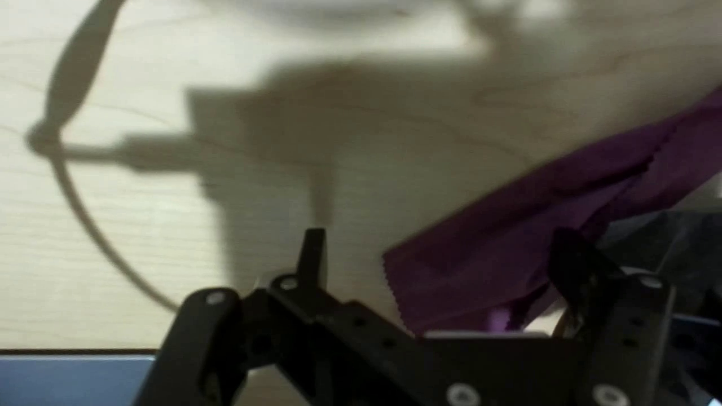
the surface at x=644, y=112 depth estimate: 155 millimetres.
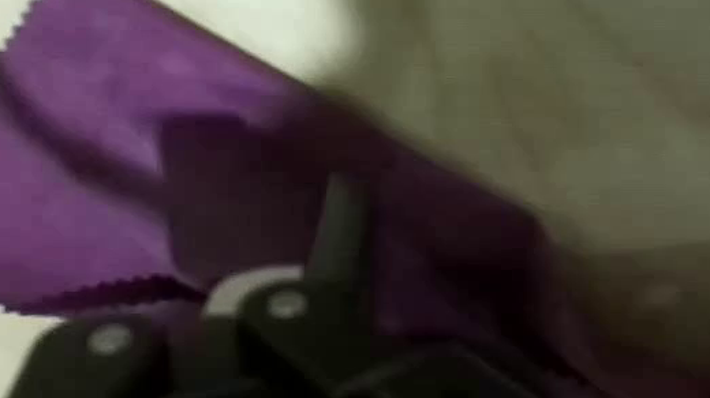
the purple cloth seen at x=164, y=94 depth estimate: 185 millimetres.
